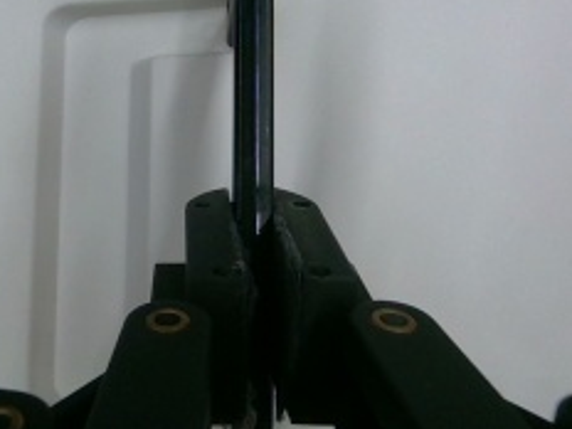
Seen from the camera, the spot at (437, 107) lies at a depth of 14 centimetres.
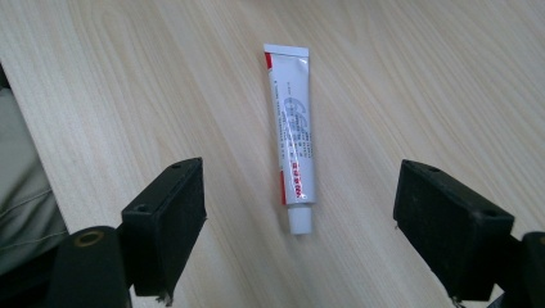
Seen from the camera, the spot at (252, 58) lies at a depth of 21 centimetres.
